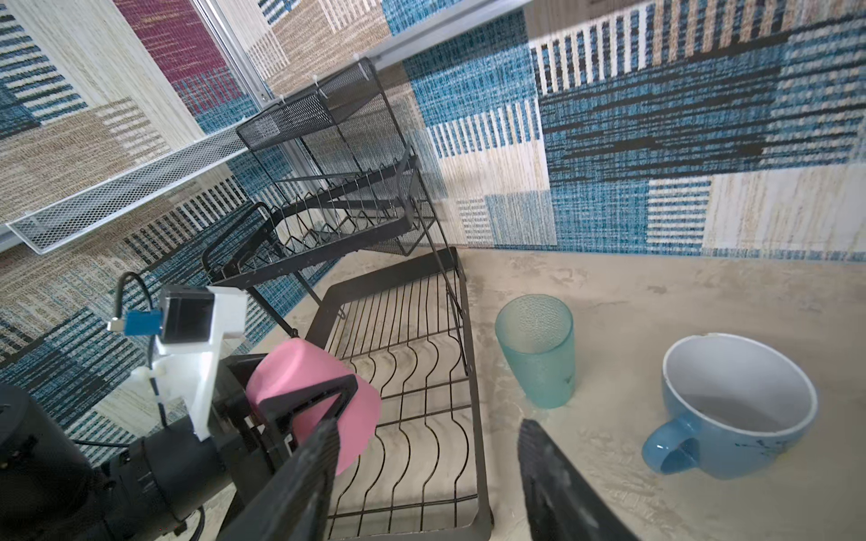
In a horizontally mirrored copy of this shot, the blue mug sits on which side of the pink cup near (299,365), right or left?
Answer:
left
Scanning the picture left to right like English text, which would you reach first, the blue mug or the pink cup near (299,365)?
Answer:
the pink cup
